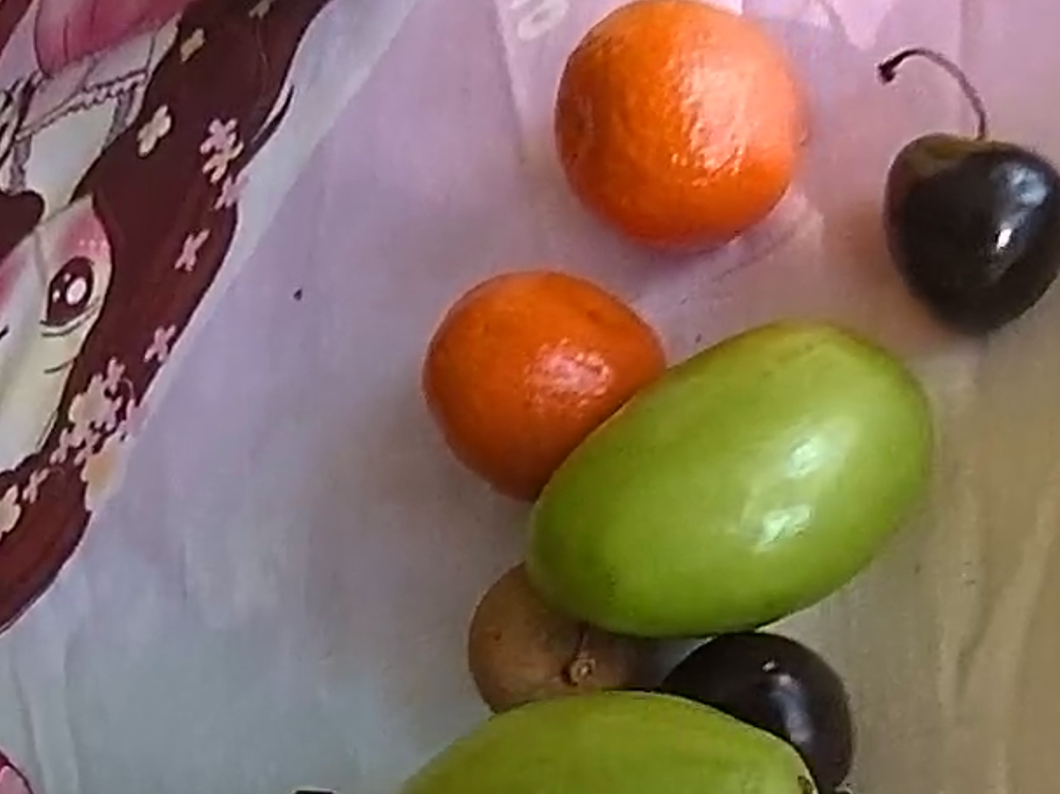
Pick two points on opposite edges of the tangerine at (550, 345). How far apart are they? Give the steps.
True size ≈ 3.3 cm
Edges: (446, 445), (608, 290)
Size in the image = √((608 - 446)² + (445 - 290)²) = 224 px
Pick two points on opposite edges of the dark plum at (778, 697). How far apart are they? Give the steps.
True size ≈ 2.4 cm
Edges: (698, 646), (855, 746)
Size in the image = √((855 - 698)² + (746 - 646)²) = 186 px
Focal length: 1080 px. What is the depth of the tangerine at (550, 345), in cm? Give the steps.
Depth = focal length · true size / size in the image = 1080 · 3.3 / 224 = 15.9 cm
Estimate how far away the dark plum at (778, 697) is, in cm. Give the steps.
Depth = focal length · true size / size in the image = 1080 · 2.4 / 186 = 13.9 cm
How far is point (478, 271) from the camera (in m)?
0.19
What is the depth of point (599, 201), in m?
0.16
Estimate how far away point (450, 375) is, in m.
0.15
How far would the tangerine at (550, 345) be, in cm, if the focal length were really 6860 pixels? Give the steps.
Depth = focal length · true size / size in the image = 6860 · 3.3 / 224 = 101.1 cm
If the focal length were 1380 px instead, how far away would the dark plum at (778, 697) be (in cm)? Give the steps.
Depth = focal length · true size / size in the image = 1380 · 2.4 / 186 = 17.8 cm
